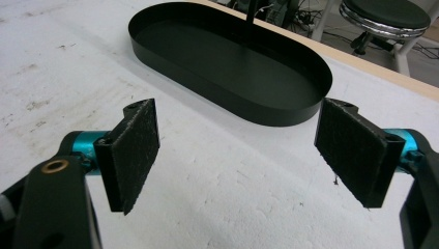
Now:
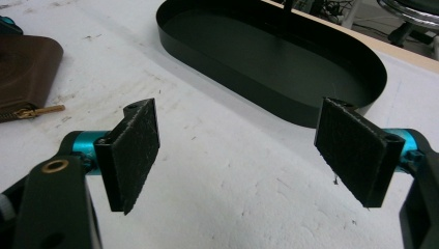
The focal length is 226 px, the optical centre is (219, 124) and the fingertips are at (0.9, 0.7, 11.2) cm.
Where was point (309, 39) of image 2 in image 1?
[270, 48]
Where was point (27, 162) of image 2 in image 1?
[2, 165]
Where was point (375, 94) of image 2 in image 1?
[322, 96]
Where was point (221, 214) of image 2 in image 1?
[186, 202]
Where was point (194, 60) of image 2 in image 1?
[165, 68]
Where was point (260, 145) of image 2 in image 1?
[223, 142]
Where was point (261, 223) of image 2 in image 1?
[221, 209]
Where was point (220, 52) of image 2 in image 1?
[189, 60]
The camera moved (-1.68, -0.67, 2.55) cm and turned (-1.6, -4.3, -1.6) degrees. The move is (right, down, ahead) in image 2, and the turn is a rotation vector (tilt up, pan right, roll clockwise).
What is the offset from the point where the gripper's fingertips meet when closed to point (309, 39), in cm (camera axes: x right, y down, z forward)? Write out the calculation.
Same point in image 1: (270, 48)
Lens distortion: small
Corrected for the turn = (270, 48) rotated by (1.6, 4.3, 1.6) degrees = (291, 41)
Parallax in x = 291 - 309 = -18 px
Pixels from centre = 291 - 219 = 72 px
Depth = (focal length · move right - pixels from centre · move ahead) / parallax = (226 · (-1.68) - 72 · 2.55) / (-18) = (-379.68 - 183.6) / (-18) = -563.28 / (-18) = 31.3 cm
Right of the camera = (x - centre x) · depth / focal length = (309 - 219) · 31.3 / 226 = 12.5 cm
Down from the camera = (y - centre y) · depth / focal length = (39 - 124) · 31.3 / 226 = -11.8 cm
Offset = (right, down, depth) - fingertips = (12.5, -11.8, 31.3) - (0.9, 0.7, 11.2) = (11.6, -12.5, 20.1) cm
If I closed now, would that point be between the fingertips? no
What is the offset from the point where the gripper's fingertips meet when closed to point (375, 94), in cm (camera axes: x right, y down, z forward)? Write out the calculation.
Same point in image 1: (322, 96)
Lens distortion: small
Corrected for the turn = (322, 96) rotated by (1.6, 4.3, 1.6) degrees = (345, 92)
Parallax in x = 345 - 375 = -30 px
Pixels from centre = 345 - 219 = 126 px
Depth = (focal length · move right - pixels from centre · move ahead) / parallax = (226 · (-1.68) - 126 · 2.55) / (-30) = (-379.68 - 321.3) / (-30) = -700.98 / (-30) = 23.4 cm
Right of the camera ≈ 16.4 cm
Down from the camera ≈ -3.1 cm
Offset = (right, down, depth) - fingertips = (16.4, -3.1, 23.4) - (0.9, 0.7, 11.2) = (15.5, -3.8, 12.2) cm
If I closed now, would that point be between the fingertips? no
